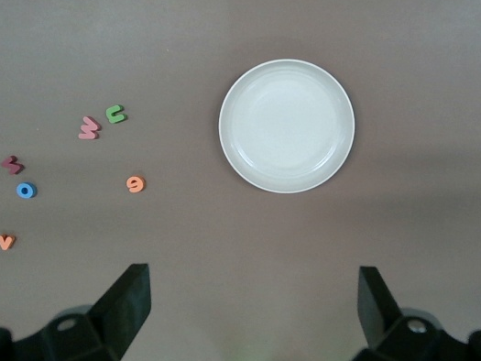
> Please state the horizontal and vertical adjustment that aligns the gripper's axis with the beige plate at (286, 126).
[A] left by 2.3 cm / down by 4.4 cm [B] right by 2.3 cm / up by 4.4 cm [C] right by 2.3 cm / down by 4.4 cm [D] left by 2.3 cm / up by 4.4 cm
[B]
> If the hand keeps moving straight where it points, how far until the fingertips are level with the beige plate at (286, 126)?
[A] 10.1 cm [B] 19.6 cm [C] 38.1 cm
[C]
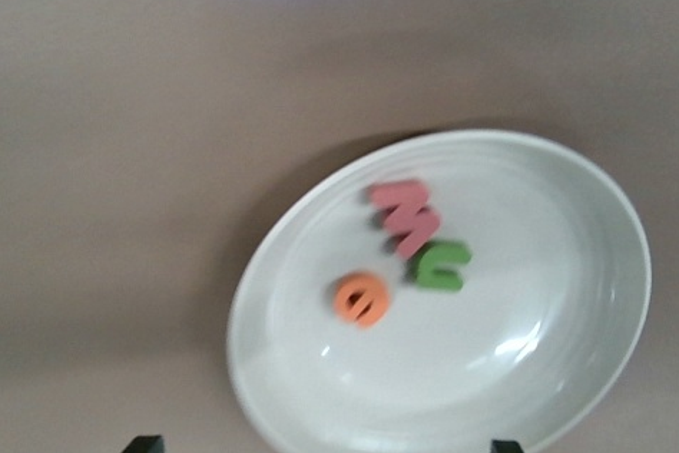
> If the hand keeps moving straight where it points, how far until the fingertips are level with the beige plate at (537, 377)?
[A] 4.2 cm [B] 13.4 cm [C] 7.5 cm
[B]
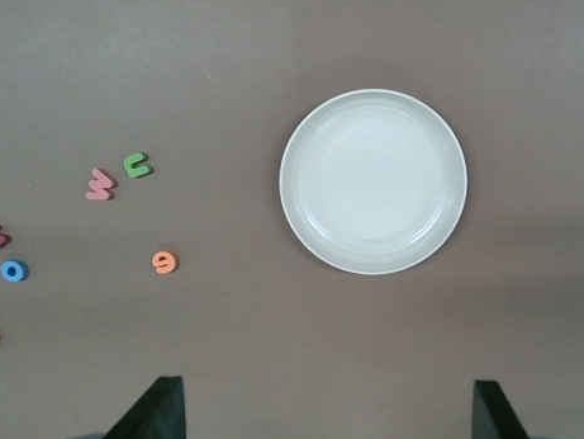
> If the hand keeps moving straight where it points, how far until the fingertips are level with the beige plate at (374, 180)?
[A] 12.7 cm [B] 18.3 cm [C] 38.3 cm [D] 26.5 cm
[C]
